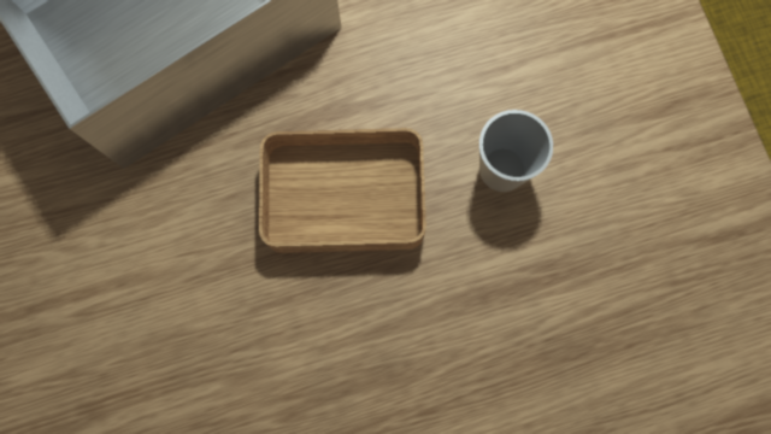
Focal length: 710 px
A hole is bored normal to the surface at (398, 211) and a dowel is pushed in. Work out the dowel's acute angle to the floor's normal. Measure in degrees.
about 0°
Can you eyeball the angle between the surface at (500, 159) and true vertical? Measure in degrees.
about 90°
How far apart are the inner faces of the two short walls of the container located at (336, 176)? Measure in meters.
about 0.148m
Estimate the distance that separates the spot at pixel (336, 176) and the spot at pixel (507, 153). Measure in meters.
about 0.171m
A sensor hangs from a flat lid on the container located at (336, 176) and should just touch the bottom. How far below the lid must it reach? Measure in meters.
about 0.036m
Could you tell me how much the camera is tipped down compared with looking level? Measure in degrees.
about 78°
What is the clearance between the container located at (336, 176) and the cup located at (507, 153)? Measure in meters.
about 0.052m
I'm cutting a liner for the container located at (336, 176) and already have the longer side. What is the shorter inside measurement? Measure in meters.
about 0.104m
